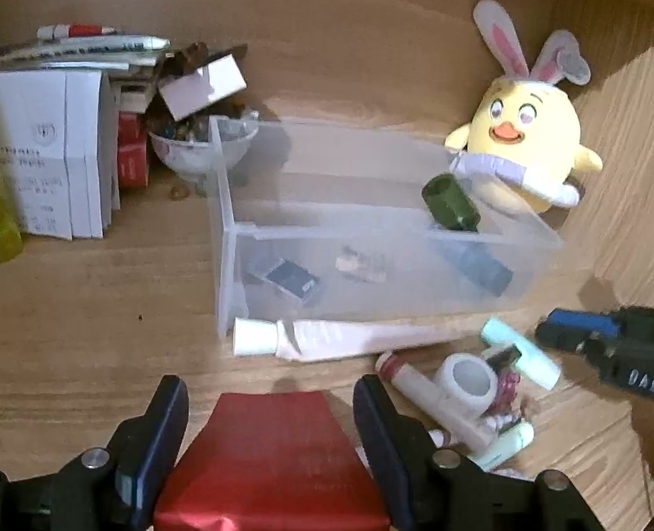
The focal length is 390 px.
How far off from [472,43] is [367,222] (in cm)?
31.0

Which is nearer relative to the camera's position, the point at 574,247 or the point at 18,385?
the point at 18,385

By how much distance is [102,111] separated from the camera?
21.4 centimetres

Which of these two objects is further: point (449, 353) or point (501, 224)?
point (501, 224)

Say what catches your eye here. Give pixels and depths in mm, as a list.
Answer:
- red flat packet (272, 495): 78 mm

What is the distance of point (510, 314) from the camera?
30.8 centimetres

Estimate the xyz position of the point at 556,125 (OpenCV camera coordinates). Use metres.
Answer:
(0.277, -0.167, 0.378)

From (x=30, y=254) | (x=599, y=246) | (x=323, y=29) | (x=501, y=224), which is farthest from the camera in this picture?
(x=599, y=246)

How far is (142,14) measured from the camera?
0.29 meters

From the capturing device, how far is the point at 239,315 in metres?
0.22

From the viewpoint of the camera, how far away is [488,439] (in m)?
0.17

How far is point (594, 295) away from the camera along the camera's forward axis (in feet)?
1.24

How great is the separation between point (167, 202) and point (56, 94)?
0.15 metres

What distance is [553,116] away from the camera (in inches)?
14.86

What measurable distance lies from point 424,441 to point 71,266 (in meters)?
0.26

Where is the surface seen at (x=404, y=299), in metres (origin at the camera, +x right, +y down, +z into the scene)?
(0.052, 0.023, 0.256)

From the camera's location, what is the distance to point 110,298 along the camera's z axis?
0.22 m

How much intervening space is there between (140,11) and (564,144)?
48.3 centimetres
